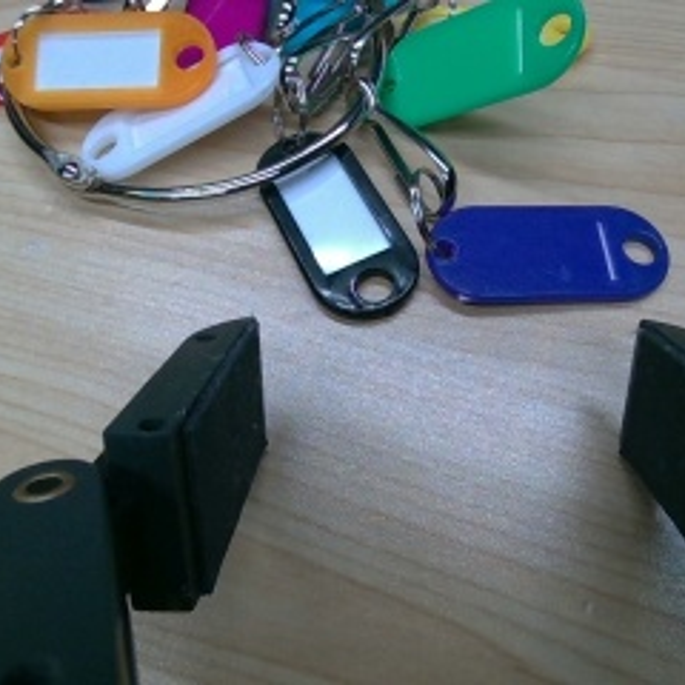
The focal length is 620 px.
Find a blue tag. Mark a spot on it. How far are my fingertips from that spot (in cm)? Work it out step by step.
Where the fingertips would meet: at (441, 378), depth ≈ 11.2 cm
Blue tag: at (512, 255), depth ≈ 12.2 cm
Ahead = object depth − fingertip depth = 12.2 − 11.2 = 1.0 cm
Right of the fingertips ≈ 1.5 cm
Down from the fingertips ≈ -2.4 cm
Total distance = √(ahead² + right² + down²) = √(1.0² + 1.5² + (-2.4)²) = 3.0 cm
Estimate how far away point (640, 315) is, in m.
0.121
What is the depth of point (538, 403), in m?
0.112
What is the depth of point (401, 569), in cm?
10.0
